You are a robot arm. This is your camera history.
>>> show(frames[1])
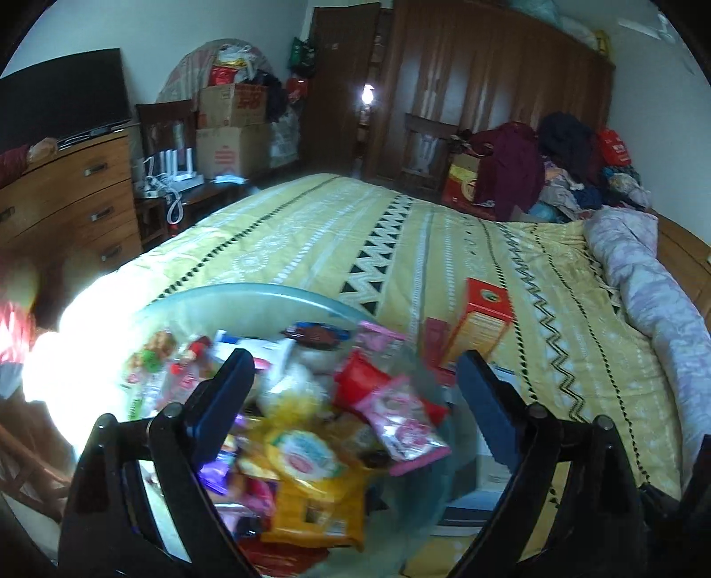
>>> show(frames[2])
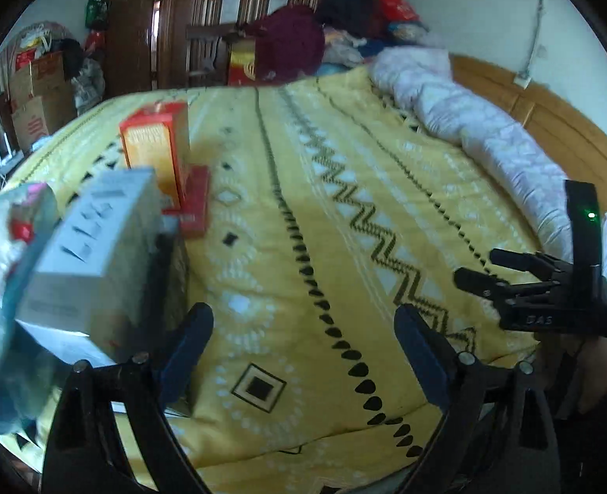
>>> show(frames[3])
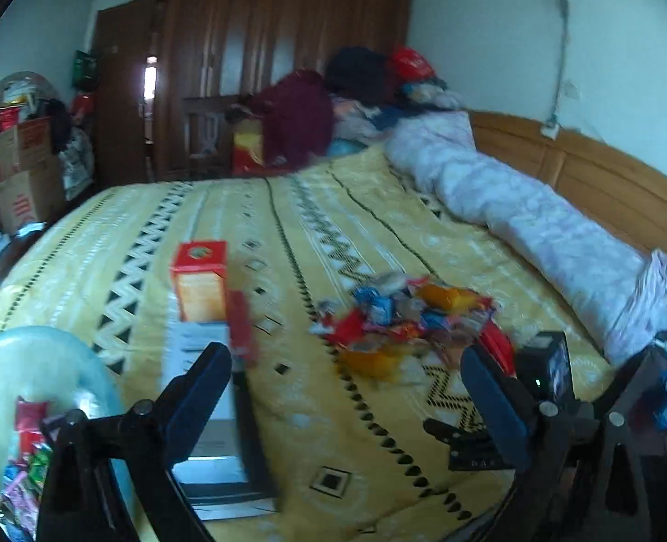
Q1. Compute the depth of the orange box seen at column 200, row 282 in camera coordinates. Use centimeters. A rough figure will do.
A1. approx. 35 centimeters

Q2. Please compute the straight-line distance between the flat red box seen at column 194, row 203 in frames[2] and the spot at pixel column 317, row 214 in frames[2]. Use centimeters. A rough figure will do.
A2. approx. 19 centimeters

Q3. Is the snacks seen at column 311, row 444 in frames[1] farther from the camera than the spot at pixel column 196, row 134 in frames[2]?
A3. no

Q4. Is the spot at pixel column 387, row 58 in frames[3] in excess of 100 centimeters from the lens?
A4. yes

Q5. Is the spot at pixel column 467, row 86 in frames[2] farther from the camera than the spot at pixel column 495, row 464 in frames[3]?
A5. yes

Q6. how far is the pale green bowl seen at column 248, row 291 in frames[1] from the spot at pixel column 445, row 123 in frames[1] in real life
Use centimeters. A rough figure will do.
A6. approx. 200 centimeters

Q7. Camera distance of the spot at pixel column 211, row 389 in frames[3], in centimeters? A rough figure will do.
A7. approx. 9 centimeters

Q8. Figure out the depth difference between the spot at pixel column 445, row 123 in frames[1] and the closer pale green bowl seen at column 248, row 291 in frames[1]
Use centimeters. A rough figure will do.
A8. approx. 137 centimeters

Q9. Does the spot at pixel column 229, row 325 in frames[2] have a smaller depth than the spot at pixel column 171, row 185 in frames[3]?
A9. yes

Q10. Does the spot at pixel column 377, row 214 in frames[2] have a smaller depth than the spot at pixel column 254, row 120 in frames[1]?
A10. yes

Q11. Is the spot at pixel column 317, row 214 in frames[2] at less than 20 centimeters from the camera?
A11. no

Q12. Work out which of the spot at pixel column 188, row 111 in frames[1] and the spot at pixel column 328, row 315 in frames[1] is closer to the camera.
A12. the spot at pixel column 328, row 315 in frames[1]

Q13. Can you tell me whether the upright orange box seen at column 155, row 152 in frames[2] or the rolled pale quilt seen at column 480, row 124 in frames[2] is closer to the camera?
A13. the upright orange box

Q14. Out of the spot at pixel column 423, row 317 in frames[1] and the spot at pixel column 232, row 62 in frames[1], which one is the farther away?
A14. the spot at pixel column 232, row 62 in frames[1]

